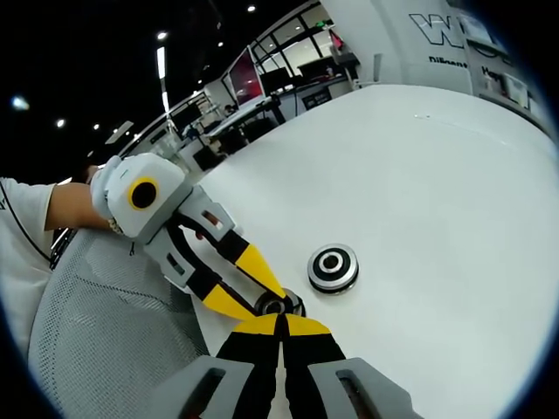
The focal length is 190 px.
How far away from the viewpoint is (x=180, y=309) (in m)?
0.205

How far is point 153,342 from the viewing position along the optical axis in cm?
13.5

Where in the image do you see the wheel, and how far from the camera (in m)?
[281, 305], 0.135 m

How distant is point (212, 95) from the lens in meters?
4.231

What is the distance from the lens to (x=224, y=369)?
4.6 centimetres

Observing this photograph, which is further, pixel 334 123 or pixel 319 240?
pixel 334 123

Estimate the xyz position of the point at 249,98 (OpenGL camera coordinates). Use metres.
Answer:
(-0.139, 0.533, -0.655)

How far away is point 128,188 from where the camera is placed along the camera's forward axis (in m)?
0.103

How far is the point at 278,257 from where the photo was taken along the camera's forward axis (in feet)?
0.647

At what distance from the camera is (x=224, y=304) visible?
126 millimetres

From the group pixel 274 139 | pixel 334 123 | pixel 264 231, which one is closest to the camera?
pixel 264 231

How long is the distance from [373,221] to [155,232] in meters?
0.218

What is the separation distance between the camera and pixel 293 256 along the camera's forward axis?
19.1 centimetres

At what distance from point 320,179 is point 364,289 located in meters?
0.180

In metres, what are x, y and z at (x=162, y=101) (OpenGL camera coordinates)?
(-3.196, 3.249, -3.399)

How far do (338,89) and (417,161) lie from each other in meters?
2.269

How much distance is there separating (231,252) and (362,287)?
111 millimetres

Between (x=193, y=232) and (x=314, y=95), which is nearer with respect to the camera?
(x=193, y=232)
